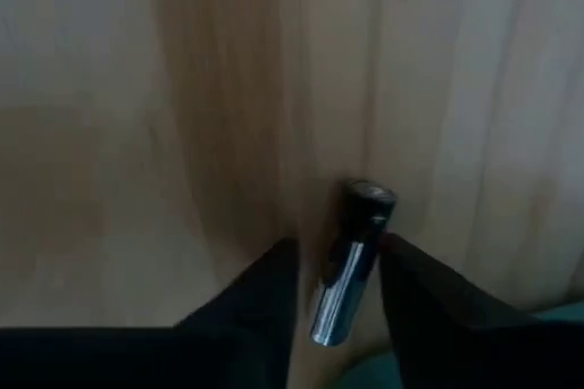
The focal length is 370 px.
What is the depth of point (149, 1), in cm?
6.9
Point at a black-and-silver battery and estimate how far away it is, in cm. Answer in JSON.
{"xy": [367, 197], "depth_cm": 8.9}
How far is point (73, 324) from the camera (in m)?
0.094
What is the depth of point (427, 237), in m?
0.107
